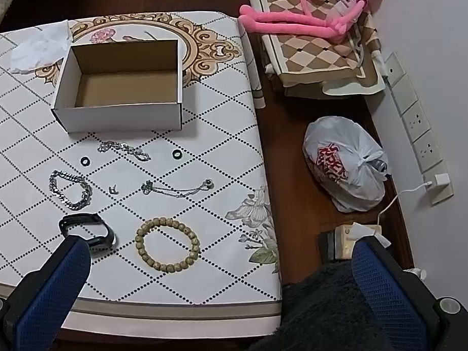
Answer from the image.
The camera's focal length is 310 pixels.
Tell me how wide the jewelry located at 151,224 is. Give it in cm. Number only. 8.2
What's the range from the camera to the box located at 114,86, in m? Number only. 0.476
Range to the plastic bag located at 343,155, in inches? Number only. 29.8
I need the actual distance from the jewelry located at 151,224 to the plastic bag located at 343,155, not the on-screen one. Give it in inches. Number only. 21.7
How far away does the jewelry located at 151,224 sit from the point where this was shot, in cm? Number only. 38.5
